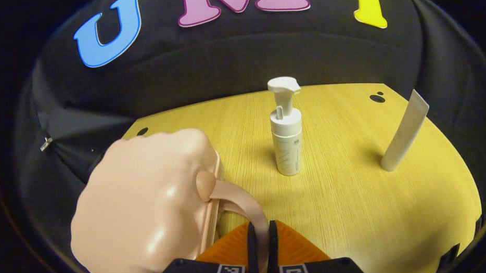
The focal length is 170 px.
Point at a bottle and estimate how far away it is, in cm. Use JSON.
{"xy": [282, 85], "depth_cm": 18.8}
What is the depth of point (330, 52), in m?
0.42
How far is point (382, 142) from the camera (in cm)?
31.7
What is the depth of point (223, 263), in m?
0.07
